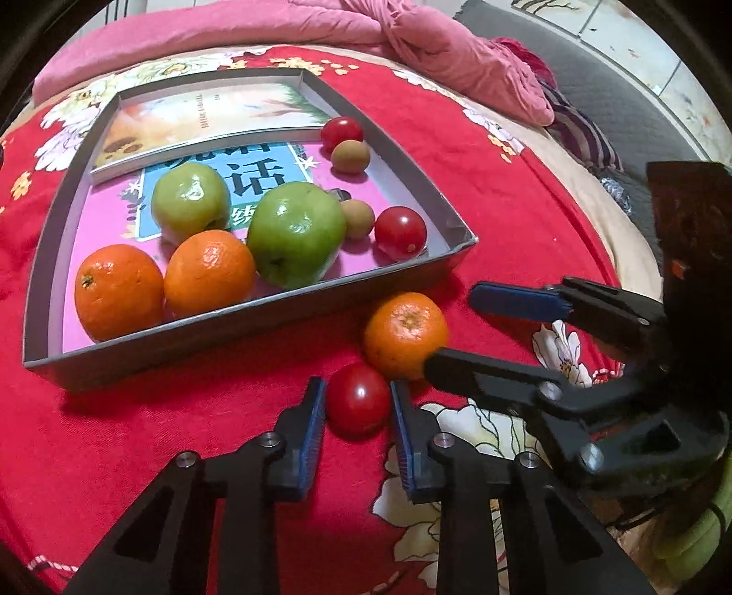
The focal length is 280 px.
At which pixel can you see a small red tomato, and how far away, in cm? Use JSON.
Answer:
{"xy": [357, 397], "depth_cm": 10.6}

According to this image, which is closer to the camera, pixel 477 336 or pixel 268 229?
pixel 268 229

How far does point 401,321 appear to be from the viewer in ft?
0.40

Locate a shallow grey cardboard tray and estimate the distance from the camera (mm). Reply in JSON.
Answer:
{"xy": [183, 338], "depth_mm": 85}

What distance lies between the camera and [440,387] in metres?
0.11

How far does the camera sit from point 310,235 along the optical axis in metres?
0.11

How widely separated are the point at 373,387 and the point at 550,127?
1.22 metres

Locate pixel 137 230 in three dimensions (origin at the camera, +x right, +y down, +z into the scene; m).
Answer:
(-0.124, -0.046, 0.116)

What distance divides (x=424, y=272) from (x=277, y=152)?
142 millimetres

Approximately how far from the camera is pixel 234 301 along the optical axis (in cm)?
9.6

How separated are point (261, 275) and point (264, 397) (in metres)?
0.05

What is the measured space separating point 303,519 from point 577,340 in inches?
9.24

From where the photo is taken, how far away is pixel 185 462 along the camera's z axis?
6.2cm

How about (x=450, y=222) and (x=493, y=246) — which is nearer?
(x=450, y=222)

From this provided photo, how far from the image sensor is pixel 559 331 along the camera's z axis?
0.592ft

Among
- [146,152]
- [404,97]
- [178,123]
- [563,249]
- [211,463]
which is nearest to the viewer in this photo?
[211,463]

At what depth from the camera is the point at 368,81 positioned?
0.970 feet

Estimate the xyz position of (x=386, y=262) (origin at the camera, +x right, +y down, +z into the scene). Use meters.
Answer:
(0.015, -0.029, 0.155)

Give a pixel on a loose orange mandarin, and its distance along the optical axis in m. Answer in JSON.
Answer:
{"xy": [405, 333], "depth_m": 0.119}

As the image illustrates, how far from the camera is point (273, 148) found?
17.9 cm
